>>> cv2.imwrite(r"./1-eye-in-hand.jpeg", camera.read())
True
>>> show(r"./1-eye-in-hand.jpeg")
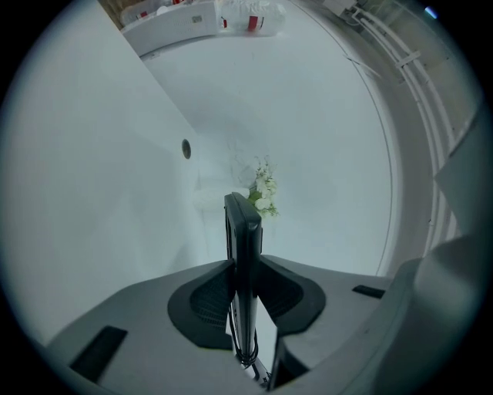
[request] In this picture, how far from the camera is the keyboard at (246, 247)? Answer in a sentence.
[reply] The camera sees the keyboard at (246, 247) at a depth of 8.2 cm.
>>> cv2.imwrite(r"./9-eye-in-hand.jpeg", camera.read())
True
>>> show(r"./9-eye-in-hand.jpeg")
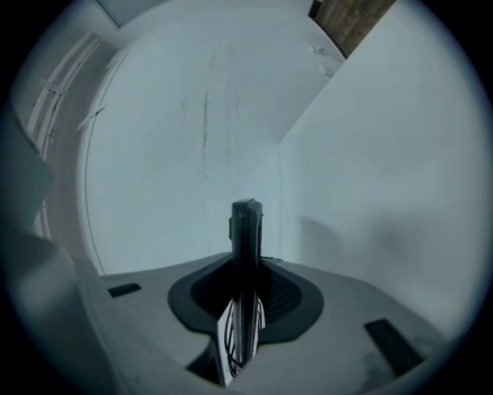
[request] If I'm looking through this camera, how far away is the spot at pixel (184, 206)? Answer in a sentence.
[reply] In camera coordinates, the spot at pixel (184, 206) has a depth of 46.5 cm.
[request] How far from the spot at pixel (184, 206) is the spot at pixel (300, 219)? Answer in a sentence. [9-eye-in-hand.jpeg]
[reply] The spot at pixel (184, 206) lies at a distance from the spot at pixel (300, 219) of about 45.0 cm.
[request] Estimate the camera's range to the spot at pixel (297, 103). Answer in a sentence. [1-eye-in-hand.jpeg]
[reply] Measured from the camera, the spot at pixel (297, 103) is 48.8 cm away.
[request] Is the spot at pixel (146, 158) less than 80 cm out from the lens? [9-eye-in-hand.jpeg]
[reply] Yes
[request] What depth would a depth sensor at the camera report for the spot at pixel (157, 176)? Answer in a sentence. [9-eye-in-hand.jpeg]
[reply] In camera coordinates, the spot at pixel (157, 176) has a depth of 45.8 cm.
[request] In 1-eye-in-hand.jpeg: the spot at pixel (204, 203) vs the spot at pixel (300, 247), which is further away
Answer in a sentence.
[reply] Of the spot at pixel (204, 203) and the spot at pixel (300, 247), the one sitting further away is the spot at pixel (300, 247).
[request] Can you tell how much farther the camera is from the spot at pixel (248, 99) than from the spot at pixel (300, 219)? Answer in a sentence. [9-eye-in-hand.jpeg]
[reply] From the viewpoint, the spot at pixel (248, 99) is farther than the spot at pixel (300, 219) by approximately 10.9 cm.
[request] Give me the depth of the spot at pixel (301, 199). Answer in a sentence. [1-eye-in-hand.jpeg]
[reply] The spot at pixel (301, 199) lies at roughly 52.1 cm from the camera.
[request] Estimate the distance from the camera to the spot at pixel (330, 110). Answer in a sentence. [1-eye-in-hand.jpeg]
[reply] The distance from the camera to the spot at pixel (330, 110) is 50.6 cm.
